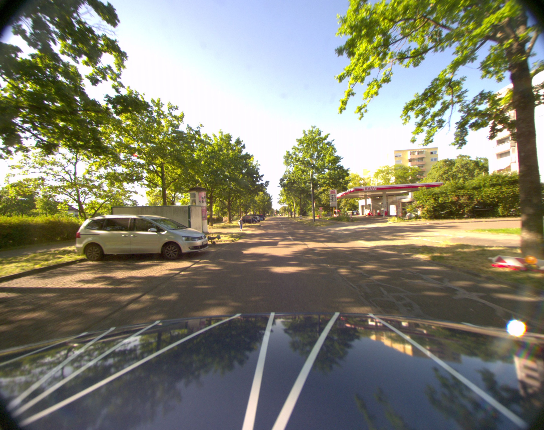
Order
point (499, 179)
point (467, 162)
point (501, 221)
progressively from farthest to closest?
point (467, 162) > point (499, 179) > point (501, 221)

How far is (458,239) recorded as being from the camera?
963 cm

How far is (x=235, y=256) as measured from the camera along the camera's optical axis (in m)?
8.07

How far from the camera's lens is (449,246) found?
8.07 metres

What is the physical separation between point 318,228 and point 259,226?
34.4 feet

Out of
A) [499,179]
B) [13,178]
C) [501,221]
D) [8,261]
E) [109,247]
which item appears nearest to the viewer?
[109,247]

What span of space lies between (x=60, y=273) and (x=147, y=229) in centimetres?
281

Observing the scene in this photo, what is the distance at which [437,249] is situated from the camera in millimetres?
7783

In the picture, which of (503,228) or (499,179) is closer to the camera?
(503,228)

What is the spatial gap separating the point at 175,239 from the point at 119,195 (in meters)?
16.5

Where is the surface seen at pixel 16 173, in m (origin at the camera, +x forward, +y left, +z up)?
(14.32, 19.21, 3.27)

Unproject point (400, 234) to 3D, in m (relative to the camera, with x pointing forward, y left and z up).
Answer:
(13.01, -8.70, -1.17)

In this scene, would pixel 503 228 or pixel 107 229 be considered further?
pixel 503 228

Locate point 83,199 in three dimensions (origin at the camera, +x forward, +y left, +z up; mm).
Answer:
(16288, 16181, 1463)

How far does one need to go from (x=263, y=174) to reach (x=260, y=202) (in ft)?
98.8

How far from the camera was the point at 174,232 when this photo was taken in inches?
296

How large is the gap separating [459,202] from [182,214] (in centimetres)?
2501

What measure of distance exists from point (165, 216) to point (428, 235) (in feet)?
50.2

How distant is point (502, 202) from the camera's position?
18.5 m

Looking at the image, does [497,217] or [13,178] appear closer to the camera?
[13,178]

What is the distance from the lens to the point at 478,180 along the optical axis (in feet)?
64.6

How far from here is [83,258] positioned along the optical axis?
7062 mm

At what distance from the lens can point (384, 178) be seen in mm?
63119
